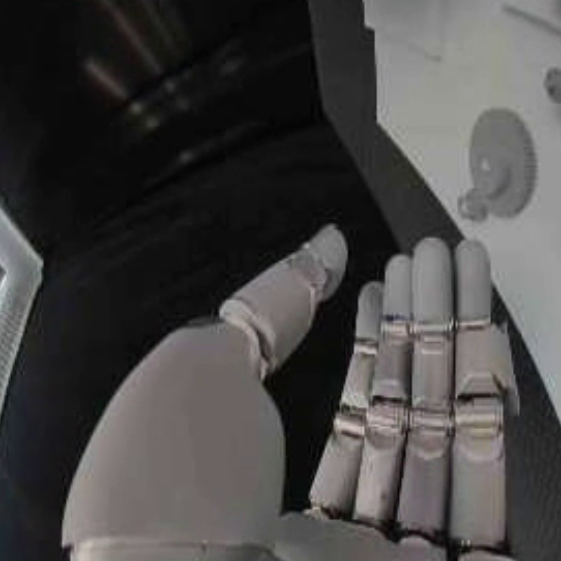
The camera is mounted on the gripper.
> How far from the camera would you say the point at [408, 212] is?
I'd estimate 36.7 cm.
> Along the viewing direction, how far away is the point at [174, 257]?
I'd say 108.5 cm.
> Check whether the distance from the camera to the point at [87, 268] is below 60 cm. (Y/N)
N
